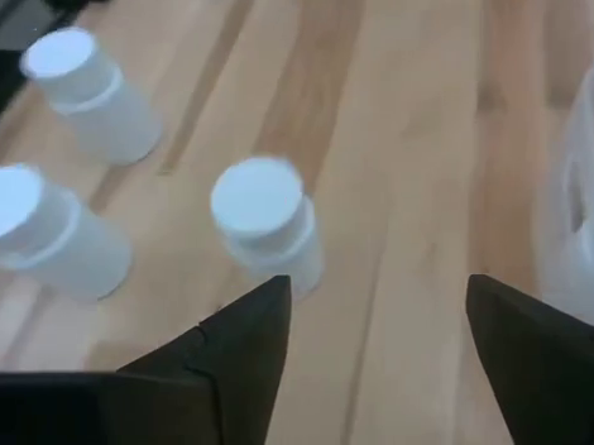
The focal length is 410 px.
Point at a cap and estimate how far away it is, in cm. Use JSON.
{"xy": [71, 70], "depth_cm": 19.9}
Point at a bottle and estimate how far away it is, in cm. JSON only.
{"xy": [262, 209], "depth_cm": 15.4}
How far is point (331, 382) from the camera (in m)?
0.19
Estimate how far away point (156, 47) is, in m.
0.31
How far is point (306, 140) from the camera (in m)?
0.26
